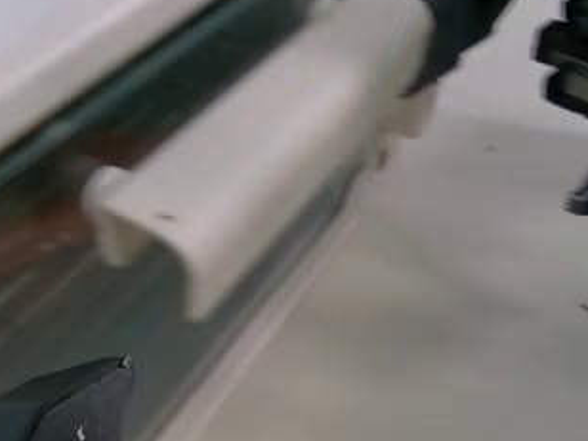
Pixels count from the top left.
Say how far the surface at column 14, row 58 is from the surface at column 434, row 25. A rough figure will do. About 13 centimeters.
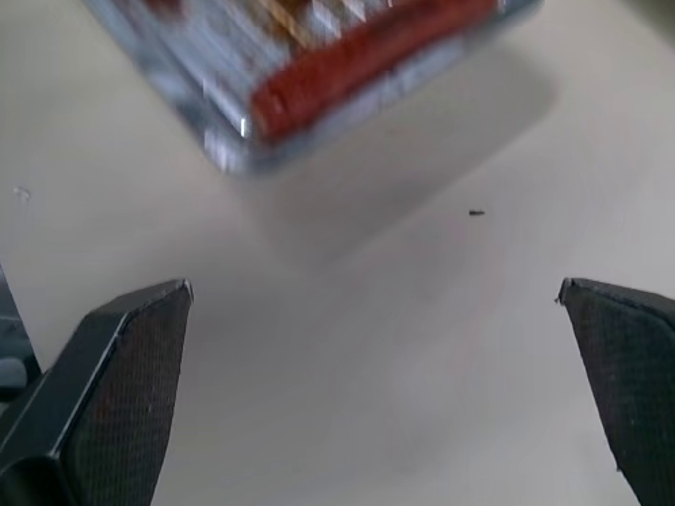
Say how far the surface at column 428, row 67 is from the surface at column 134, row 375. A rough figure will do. About 16 centimeters.
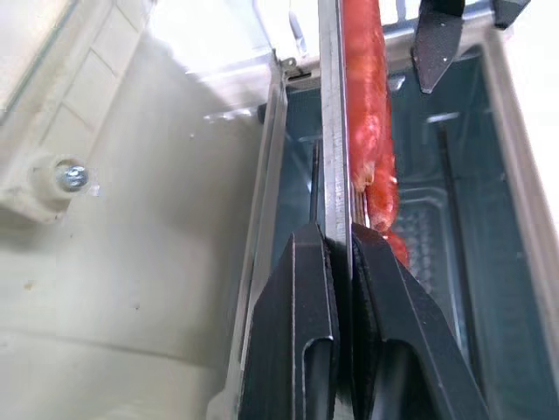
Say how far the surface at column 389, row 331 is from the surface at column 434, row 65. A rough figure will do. About 16 centimeters.
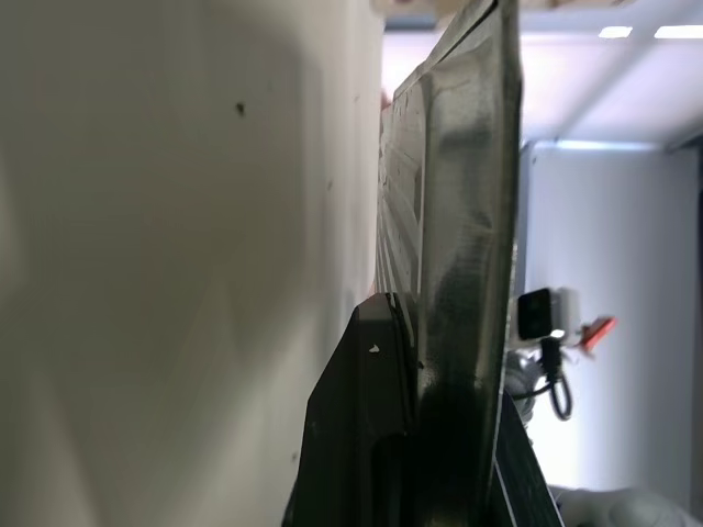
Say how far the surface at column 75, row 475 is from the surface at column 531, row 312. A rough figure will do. About 35 centimeters.
